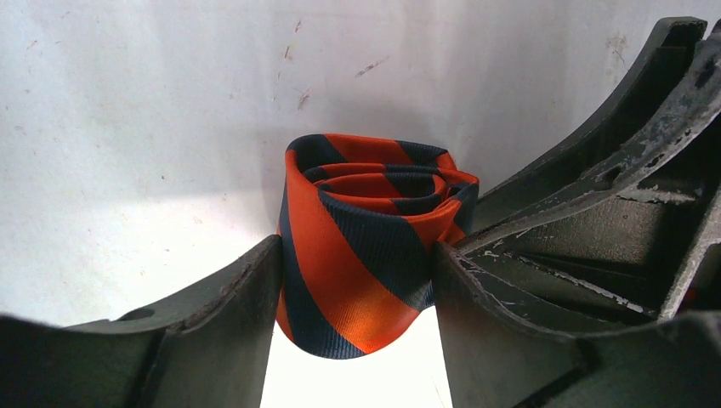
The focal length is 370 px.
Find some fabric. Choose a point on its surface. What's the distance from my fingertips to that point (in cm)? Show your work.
Where the fingertips would meet: at (356, 248), depth: about 14.9 cm
Fabric: at (391, 206), depth: about 13.3 cm
Ahead = object depth - fingertip depth = 13.3 - 14.9 = -1.6 cm
Right of the fingertips: about 1.3 cm
Down from the fingertips: about -1.7 cm
Straight-line distance = sqrt(ahead^2 + right^2 + down^2) = sqrt((-1.6)^2 + 1.3^2 + (-1.7)^2) = 2.7 cm
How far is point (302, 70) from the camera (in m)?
0.159
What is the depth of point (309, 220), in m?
0.128
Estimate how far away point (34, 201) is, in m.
0.162
